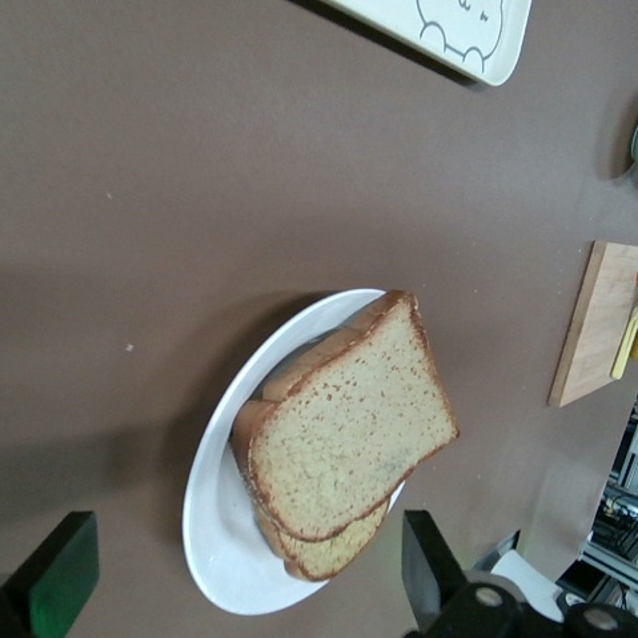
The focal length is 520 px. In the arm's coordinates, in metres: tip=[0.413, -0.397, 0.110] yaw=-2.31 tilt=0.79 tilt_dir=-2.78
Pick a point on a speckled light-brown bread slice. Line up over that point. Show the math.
Speckled light-brown bread slice: at (342, 425)
Spot straight below the gripper: (96, 387)
Offset right in the picture ~ 0.115 m
Offset up in the picture ~ -0.051 m
Picture right, in the arm's axes = (cos(yaw), sin(yaw)) = (cos(-2.31), sin(-2.31)) = (-0.674, -0.739)
Picture up, in the arm's axes = (-sin(yaw), cos(yaw)) = (0.739, -0.674)
Move = offset right * picture right + offset up * picture up = 0.115 * (-0.674, -0.739) + (-0.051) * (0.739, -0.674) = (-0.115, -0.051) m
New position = tip + move = (0.413, -0.397) + (-0.115, -0.051) = (0.298, -0.448) m
Length of the move = sqrt((-0.115)**2 + (-0.051)**2) = 0.126 m
Lined up before the move (within 0.02 m)? 0.126 >= 0.02, so no
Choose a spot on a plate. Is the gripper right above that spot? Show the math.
Plate: at (233, 566)
Spot straight below the gripper: (96, 387)
Offset right in the picture ~ 0.050 m
Offset up in the picture ~ -0.135 m
Picture right, in the arm's axes = (cos(yaw), sin(yaw)) = (cos(-2.31), sin(-2.31)) = (-0.674, -0.739)
Picture up, in the arm's axes = (-sin(yaw), cos(yaw)) = (0.739, -0.674)
Move = offset right * picture right + offset up * picture up = 0.050 * (-0.674, -0.739) + (-0.135) * (0.739, -0.674) = (-0.133, 0.054) m
New position = tip + move = (0.413, -0.397) + (-0.133, 0.054) = (0.280, -0.343) m
Length of the move = sqrt((-0.133)**2 + 0.054**2) = 0.144 m
Lined up (within 0.02 m)? 0.144 >= 0.02, so no
